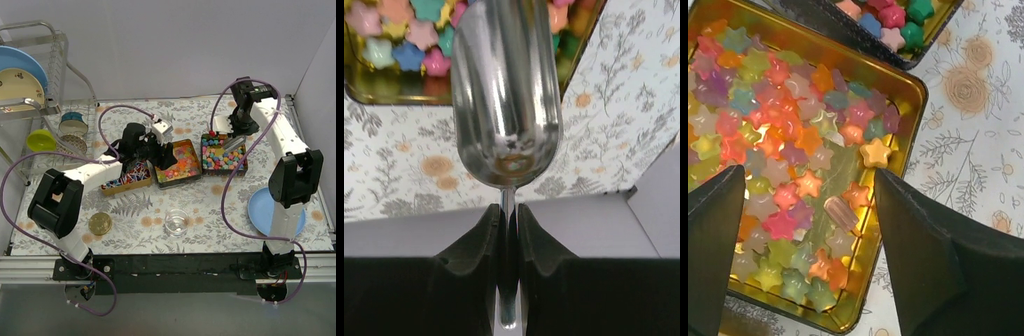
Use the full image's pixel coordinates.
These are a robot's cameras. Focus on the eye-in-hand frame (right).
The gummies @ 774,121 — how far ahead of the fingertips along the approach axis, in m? 0.089 metres
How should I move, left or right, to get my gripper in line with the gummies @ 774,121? left
